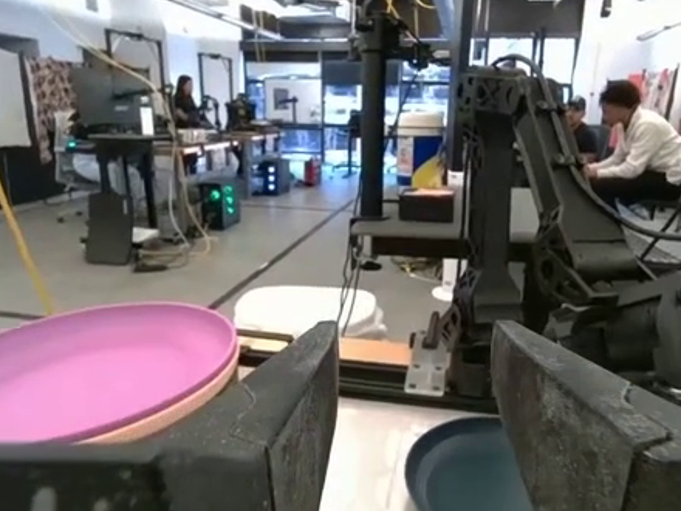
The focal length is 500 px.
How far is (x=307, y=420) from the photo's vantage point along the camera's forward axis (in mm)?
76

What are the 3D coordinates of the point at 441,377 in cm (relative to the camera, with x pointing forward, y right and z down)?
(64.8, 13.3, 16.0)

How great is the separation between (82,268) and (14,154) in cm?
247.6

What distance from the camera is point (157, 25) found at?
534.4 cm

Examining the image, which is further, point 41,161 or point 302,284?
point 41,161

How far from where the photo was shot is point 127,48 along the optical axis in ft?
16.18

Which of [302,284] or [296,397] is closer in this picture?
[296,397]

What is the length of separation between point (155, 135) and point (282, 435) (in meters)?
3.97

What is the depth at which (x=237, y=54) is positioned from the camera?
562.7cm

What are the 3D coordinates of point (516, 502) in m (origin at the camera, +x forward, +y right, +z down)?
(0.454, 0.165, 0.232)

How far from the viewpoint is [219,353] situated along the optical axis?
0.35 meters

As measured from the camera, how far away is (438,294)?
2.99m

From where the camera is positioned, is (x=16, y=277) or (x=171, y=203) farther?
(x=171, y=203)

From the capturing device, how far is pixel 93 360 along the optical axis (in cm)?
37.5

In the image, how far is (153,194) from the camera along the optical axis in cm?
392.6

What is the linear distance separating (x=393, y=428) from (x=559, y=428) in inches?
21.09

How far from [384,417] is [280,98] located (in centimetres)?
531.0
